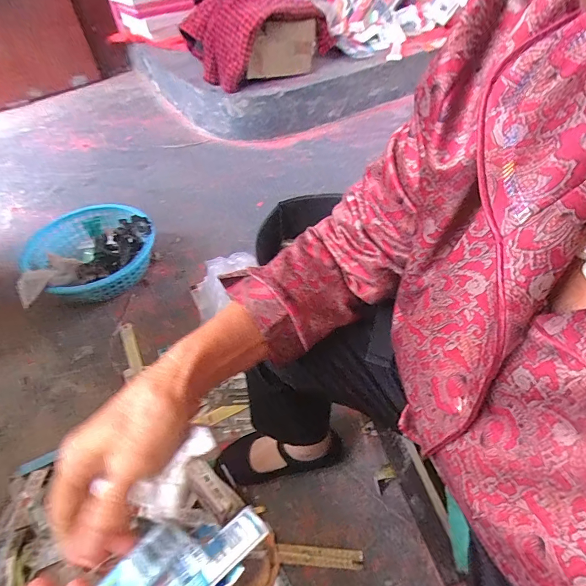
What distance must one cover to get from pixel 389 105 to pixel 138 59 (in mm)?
1255

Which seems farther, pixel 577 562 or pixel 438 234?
pixel 438 234

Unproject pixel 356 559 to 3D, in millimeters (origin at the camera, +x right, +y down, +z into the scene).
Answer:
(102, 429, 595)

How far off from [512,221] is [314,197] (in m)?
0.838

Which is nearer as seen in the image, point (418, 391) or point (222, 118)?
point (418, 391)

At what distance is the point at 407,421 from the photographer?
357 millimetres

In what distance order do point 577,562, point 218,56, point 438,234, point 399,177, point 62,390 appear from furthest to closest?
point 218,56 → point 62,390 → point 399,177 → point 438,234 → point 577,562

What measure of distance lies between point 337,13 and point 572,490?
7.423 ft

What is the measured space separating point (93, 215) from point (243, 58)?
0.817m

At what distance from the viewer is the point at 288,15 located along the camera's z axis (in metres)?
1.459

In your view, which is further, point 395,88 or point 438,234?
point 395,88

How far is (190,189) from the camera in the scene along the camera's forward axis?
1263 mm

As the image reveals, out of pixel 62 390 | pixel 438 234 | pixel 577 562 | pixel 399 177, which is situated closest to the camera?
pixel 577 562

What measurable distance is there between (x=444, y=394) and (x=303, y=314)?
0.123m

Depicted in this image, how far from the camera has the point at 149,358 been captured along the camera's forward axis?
2.848 feet

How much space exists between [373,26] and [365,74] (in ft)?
1.256

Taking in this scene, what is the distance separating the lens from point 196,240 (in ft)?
3.649

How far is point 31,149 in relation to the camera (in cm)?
146.2

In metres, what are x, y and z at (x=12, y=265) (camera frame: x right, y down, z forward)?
(-0.840, -0.082, 1.106)

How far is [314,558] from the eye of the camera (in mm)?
596

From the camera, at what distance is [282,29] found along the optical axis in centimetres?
142.3

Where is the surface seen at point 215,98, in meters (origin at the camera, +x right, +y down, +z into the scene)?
(-0.305, -0.767, 1.454)

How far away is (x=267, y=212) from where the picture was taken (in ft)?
3.904
